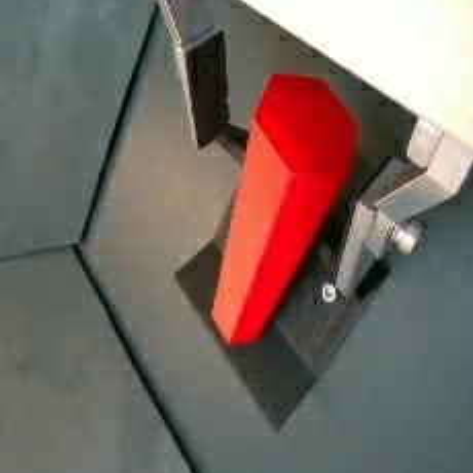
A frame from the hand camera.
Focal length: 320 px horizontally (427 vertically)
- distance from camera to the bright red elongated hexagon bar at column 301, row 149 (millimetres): 108
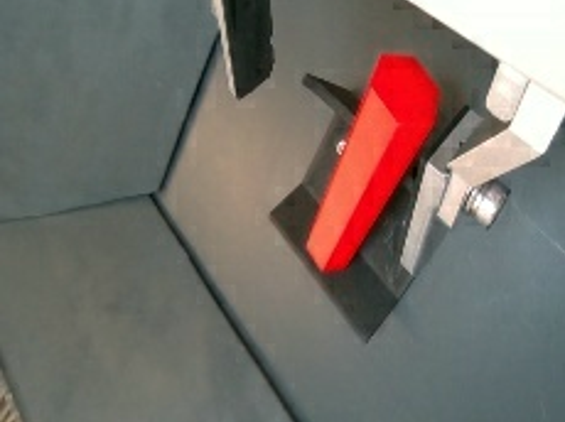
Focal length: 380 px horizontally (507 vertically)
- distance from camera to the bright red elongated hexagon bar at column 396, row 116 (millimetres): 194
